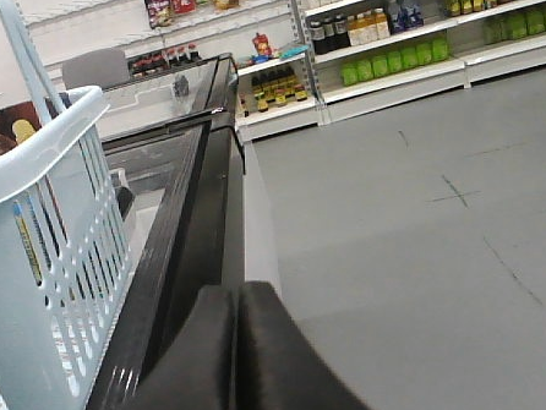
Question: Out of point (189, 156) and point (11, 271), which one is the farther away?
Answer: point (189, 156)

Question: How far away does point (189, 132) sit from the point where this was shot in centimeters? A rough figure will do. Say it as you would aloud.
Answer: ninety-six centimetres

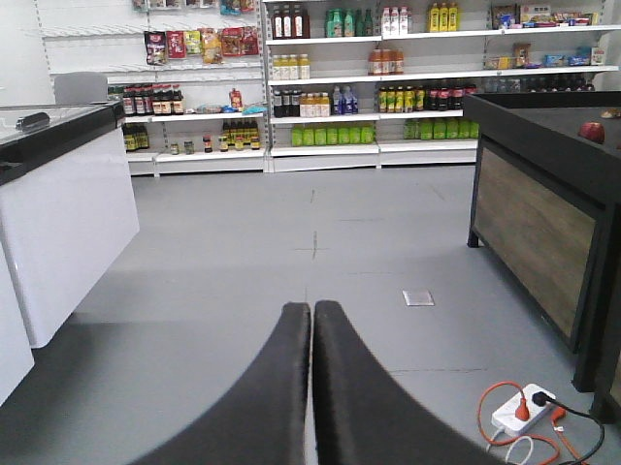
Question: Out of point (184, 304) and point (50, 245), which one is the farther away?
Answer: point (184, 304)

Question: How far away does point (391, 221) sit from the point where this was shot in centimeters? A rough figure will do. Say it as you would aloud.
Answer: two hundred eighty-four centimetres

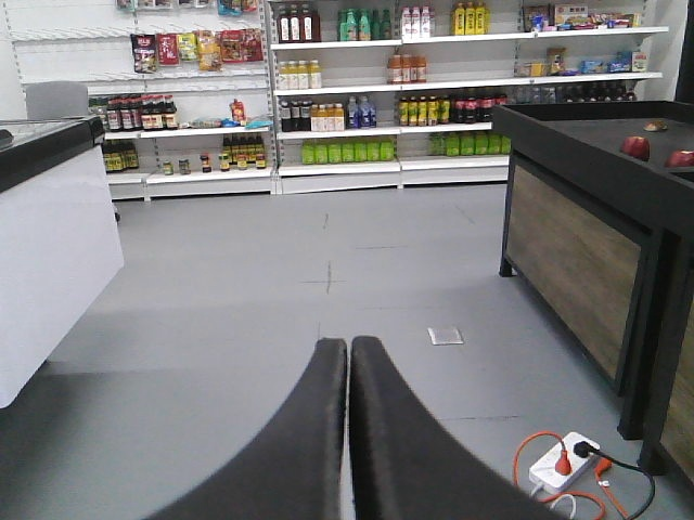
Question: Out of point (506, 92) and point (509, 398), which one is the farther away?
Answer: point (506, 92)

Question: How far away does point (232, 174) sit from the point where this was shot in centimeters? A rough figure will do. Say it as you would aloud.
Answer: three hundred ninety-two centimetres

